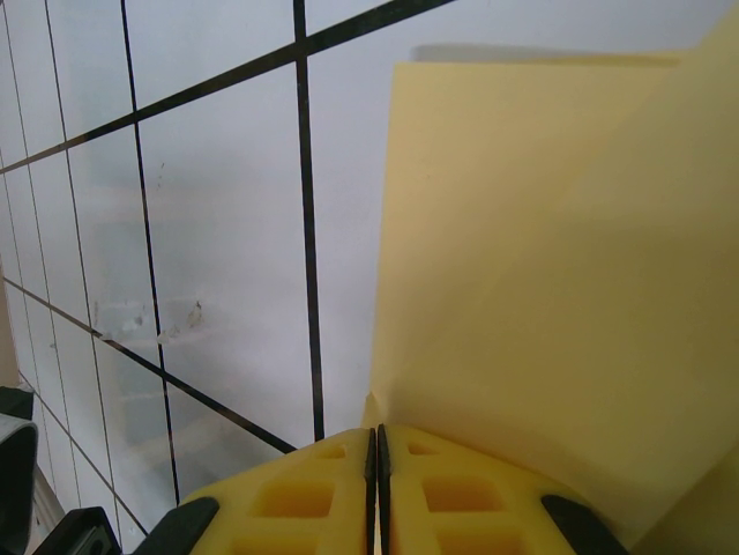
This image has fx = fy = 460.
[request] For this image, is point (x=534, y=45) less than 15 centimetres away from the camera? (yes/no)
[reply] yes
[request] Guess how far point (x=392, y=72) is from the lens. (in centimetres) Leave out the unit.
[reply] 8.2
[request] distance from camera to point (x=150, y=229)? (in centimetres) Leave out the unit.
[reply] 17.2
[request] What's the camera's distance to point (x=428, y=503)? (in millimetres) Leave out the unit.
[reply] 71
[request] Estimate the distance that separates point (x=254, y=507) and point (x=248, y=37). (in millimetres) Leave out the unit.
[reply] 104
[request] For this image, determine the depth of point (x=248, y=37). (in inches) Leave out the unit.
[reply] 4.4
